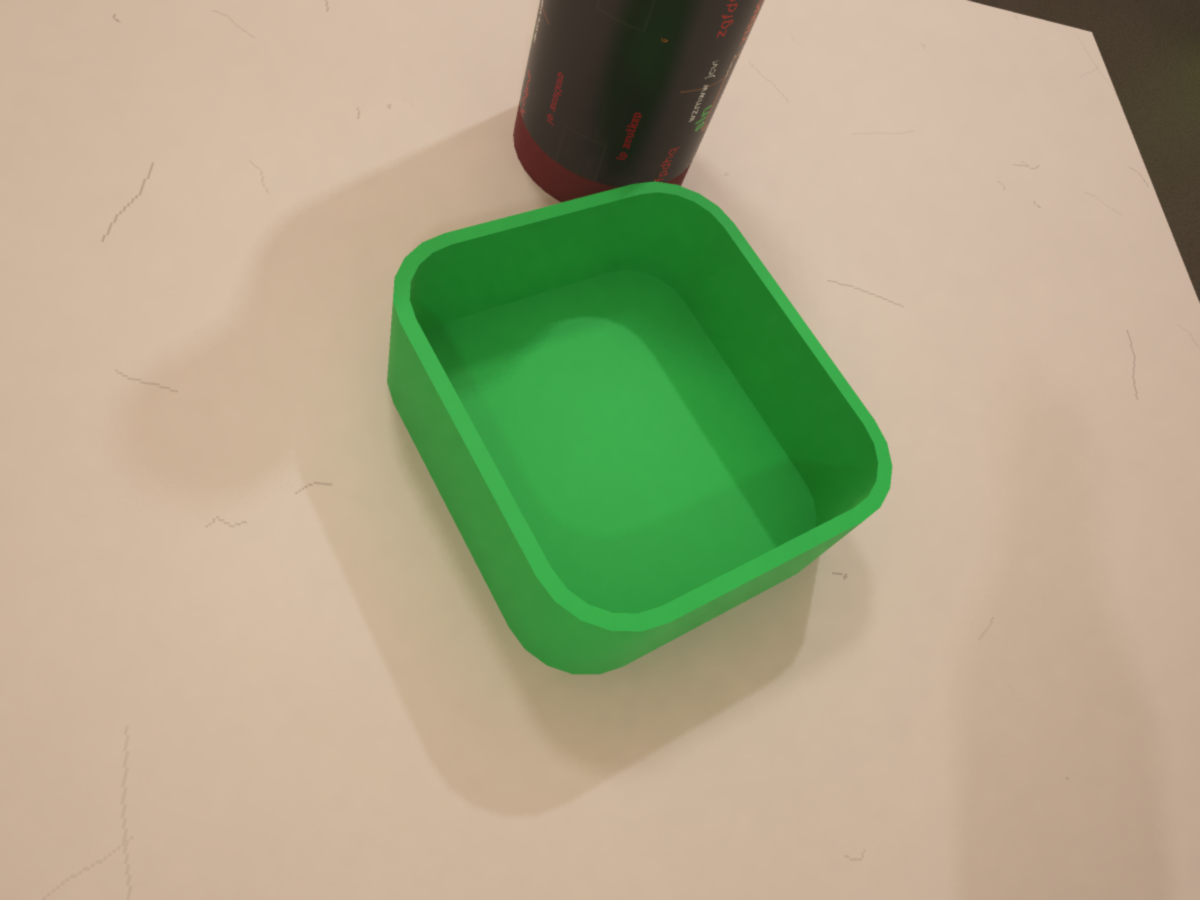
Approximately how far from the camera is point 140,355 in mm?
244

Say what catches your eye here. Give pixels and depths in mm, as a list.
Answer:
- tray (625,419): 269 mm

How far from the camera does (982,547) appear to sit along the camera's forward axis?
0.283 meters

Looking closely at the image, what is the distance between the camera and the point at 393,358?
241 mm

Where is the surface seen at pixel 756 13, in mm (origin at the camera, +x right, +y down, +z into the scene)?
(45, -127, 258)

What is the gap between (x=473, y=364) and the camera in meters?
0.265

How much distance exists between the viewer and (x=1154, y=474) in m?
0.317

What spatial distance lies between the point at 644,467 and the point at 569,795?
94mm

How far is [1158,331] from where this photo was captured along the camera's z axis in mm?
354

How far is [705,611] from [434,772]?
0.250ft

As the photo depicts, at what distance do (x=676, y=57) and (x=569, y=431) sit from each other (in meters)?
0.111

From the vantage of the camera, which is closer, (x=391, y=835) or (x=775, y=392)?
(x=391, y=835)

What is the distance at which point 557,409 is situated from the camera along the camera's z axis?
265 millimetres

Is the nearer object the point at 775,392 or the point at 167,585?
the point at 167,585

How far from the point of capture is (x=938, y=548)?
0.279 meters

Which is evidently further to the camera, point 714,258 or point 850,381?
point 850,381

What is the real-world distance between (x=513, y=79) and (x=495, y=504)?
195 mm

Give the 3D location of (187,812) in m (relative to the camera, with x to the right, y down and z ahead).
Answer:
(-0.091, 0.080, 0.197)
